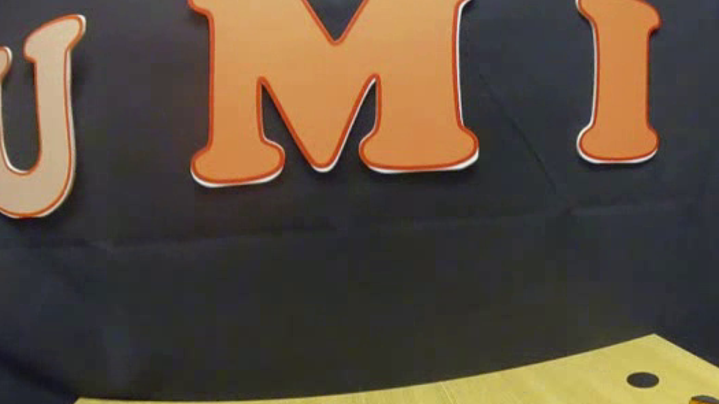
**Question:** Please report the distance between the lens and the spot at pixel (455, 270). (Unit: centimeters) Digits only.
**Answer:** 62.2

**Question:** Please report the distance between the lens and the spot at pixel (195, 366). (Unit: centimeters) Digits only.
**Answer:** 63.9

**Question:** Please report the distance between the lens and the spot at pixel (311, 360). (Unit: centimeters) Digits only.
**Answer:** 64.6

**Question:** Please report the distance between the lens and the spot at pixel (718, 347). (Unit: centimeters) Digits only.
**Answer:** 67.5

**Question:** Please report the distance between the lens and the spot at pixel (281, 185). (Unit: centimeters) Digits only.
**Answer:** 58.3

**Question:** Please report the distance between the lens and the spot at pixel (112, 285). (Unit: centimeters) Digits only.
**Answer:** 60.2

